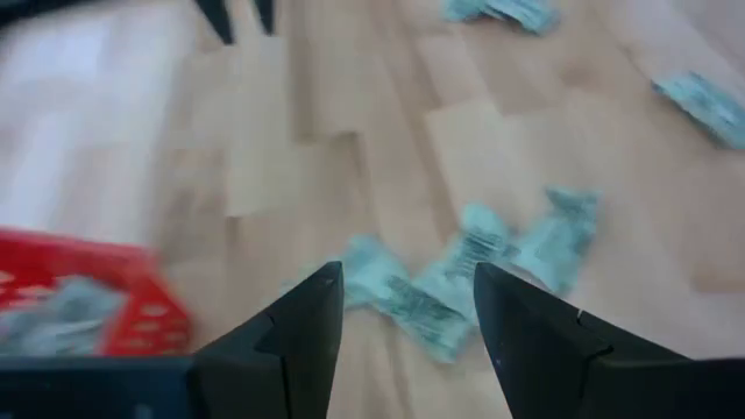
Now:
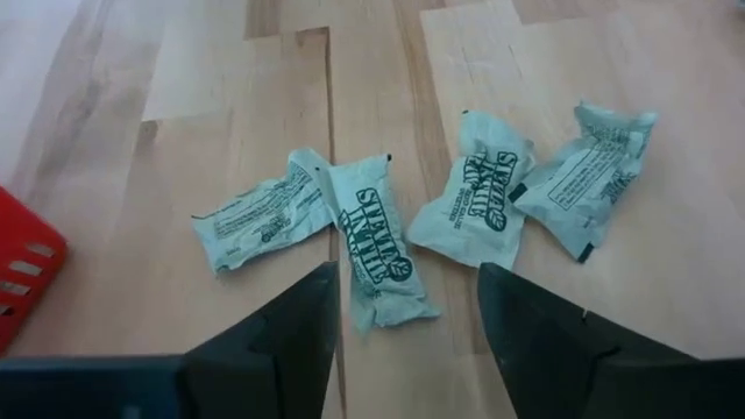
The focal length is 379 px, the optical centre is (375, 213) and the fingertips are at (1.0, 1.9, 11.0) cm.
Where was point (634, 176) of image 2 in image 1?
[593, 235]
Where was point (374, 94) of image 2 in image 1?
[398, 184]
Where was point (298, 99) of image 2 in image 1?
[341, 193]
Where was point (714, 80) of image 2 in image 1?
[646, 157]
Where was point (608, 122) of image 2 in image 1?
[570, 198]
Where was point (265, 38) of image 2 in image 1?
[309, 144]
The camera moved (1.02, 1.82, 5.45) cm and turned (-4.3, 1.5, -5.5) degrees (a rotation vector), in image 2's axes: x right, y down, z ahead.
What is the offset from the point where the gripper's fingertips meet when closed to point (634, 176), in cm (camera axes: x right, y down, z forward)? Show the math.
In image 1: (593, 235)
Lens distortion: small
With the camera's turn undone = (593, 235) rotated by (4.3, -1.5, 5.5) degrees = (578, 226)
Parallax in x = 578 - 634 = -56 px
Pixels from centre = 578 - 375 = 203 px
Depth = (focal length · move right - pixels from centre · move ahead) / parallax = (379 · 1.02 - 203 · 5.45) / (-56) = (386.58 - 1106.35) / (-56) = -719.77 / (-56) = 12.9 cm
Right of the camera = (x - centre x) · depth / focal length = (634 - 375) · 12.9 / 379 = 8.8 cm
Down from the camera = (y - centre y) · depth / focal length = (176 - 213) · 12.9 / 379 = -1.3 cm
From the fingertips = (right, down, depth) - fingertips = (8.8, -1.3, 12.9) - (1.0, 1.9, 11.0) = (7.8, -3.2, 1.9) cm
If I closed now, would that point be between the fingertips? no
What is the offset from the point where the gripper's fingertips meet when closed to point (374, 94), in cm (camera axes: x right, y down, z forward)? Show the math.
In image 1: (398, 184)
Lens distortion: small
With the camera's turn undone = (398, 184) rotated by (4.3, -1.5, 5.5) degrees = (392, 157)
Parallax in y = 157 - 94 = 63 px
Pixels from centre = 157 - 213 = -56 px
Depth = (focal length · move down - pixels from centre · move ahead) / parallax = (379 · 1.82 - (-56) · 5.45) / 63 = (689.78 - (-305.2)) / 63 = 994.98 / 63 = 15.8 cm
Right of the camera = (x - centre x) · depth / focal length = (374 - 375) · 15.8 / 379 = 0.0 cm
Down from the camera = (y - centre y) · depth / focal length = (94 - 213) · 15.8 / 379 = -5.0 cm
From the fingertips = (right, down, depth) - fingertips = (0.0, -5.0, 15.8) - (1.0, 1.9, 11.0) = (-1.0, -6.9, 4.8) cm
If I closed now, would that point be between the fingertips? no
